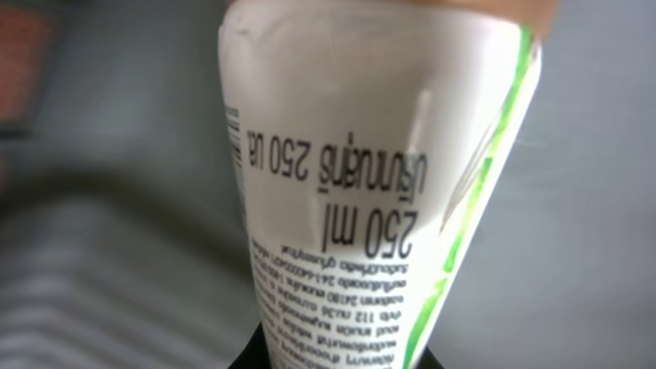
What depth does the camera see the spot at [155, 167] at? Use metres. 0.128
whether the spot at [104, 146] is farther from the viewer than the spot at [254, 351]
(Y/N) Y.
camera to the spot at [595, 193] longer than camera to the spot at [165, 333]? (Y/N) N.
Checking: how far is the spot at [127, 48] from my camera right now? Use metres. 0.115
What's the range from the camera to the spot at [55, 208]? Use metres. 0.135
